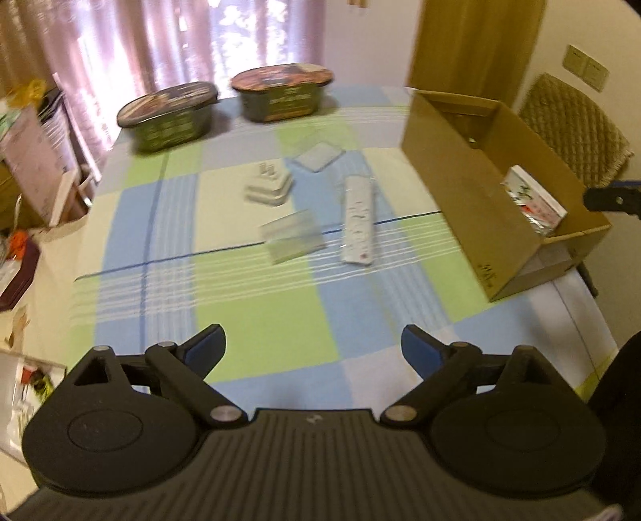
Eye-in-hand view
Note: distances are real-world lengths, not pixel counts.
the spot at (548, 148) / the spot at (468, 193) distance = 220 millimeters.
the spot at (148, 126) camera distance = 437 millimeters.
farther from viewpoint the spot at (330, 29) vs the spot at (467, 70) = The spot at (330, 29).
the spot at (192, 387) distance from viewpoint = 69 millimeters.
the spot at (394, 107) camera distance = 635 millimeters.
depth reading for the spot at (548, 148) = 369 millimeters.
